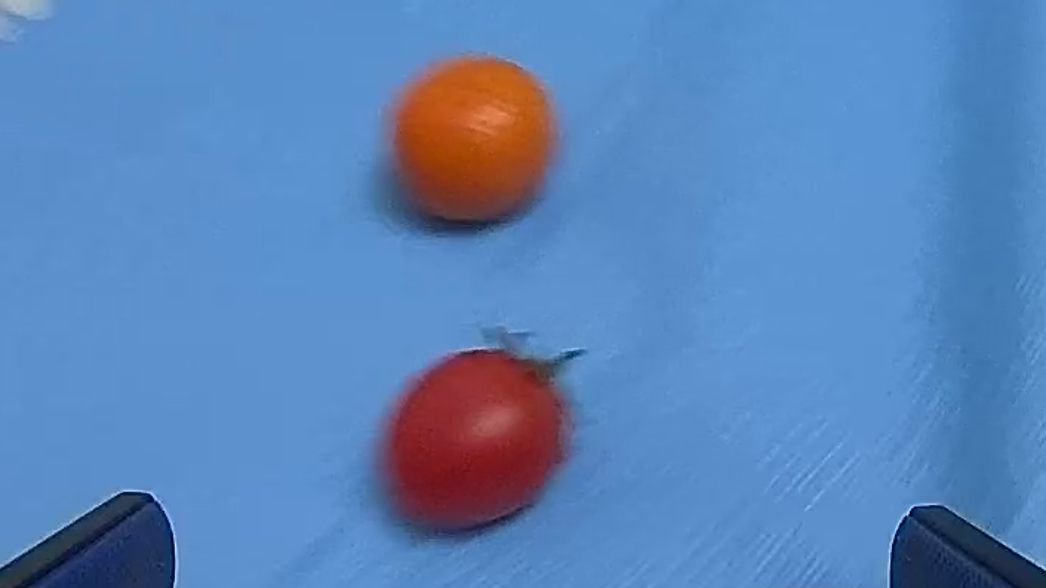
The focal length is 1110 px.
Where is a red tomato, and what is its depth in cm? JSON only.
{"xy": [482, 421], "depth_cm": 18.6}
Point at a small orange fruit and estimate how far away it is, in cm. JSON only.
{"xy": [473, 120], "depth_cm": 23.8}
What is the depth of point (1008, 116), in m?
0.251
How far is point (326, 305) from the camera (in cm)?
23.6
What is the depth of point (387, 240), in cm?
24.8
